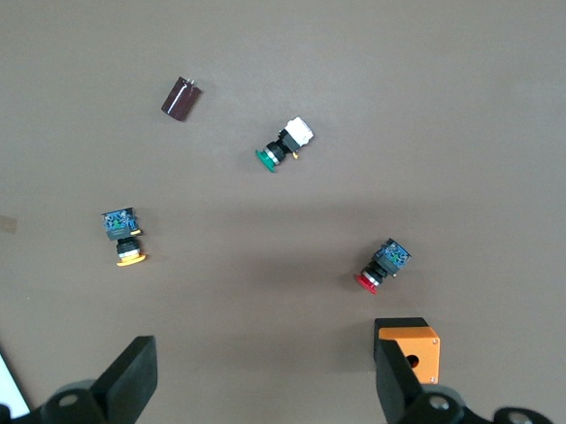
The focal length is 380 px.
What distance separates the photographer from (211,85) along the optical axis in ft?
1.68

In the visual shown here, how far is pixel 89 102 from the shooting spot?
1.711ft

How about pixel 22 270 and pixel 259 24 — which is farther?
pixel 22 270

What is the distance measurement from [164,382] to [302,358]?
22.0cm

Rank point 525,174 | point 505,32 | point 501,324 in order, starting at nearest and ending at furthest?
point 505,32 < point 525,174 < point 501,324

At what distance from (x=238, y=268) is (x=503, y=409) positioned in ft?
1.56

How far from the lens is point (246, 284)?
56.2 cm

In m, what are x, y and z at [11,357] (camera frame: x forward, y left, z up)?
(0.591, 0.421, -0.226)

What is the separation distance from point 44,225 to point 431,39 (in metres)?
0.61

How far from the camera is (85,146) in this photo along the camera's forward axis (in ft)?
1.75

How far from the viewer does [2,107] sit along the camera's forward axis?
0.53m

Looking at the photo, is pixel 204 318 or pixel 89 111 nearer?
pixel 89 111

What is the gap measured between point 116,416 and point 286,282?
1.461ft

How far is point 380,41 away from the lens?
0.50m

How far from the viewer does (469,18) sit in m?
0.49

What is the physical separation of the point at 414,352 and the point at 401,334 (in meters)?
0.03

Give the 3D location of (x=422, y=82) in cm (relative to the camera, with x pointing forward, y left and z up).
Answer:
(50.4, -19.1, 17.6)

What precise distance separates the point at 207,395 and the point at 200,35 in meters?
0.53

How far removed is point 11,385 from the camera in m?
0.59

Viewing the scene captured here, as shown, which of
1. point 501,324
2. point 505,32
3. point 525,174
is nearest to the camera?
point 505,32

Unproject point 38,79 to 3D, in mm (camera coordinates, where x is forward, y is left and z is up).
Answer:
(518, 334, 182)

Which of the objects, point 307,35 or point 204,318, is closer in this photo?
point 307,35

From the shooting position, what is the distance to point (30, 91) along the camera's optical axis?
0.52 metres
